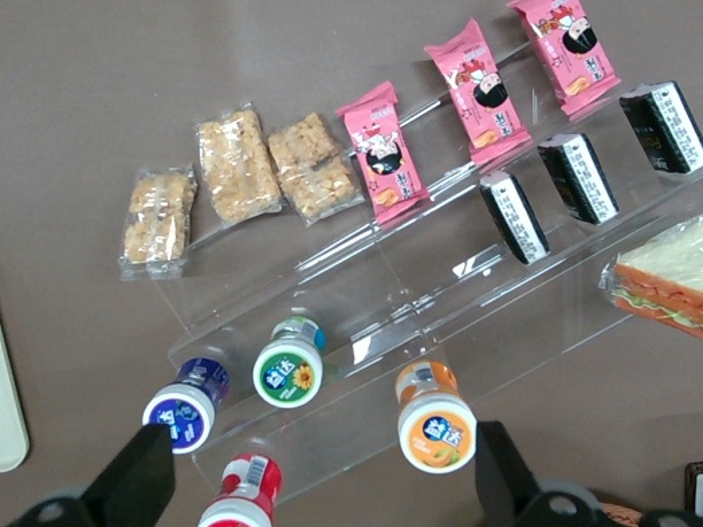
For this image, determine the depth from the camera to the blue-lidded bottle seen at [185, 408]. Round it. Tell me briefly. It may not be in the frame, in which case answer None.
Estimated at 43 cm.

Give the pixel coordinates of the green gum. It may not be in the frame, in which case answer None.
[287, 373]

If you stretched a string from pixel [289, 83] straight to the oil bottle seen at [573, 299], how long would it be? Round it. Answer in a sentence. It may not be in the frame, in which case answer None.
None

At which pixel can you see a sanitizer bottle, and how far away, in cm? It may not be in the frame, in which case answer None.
None

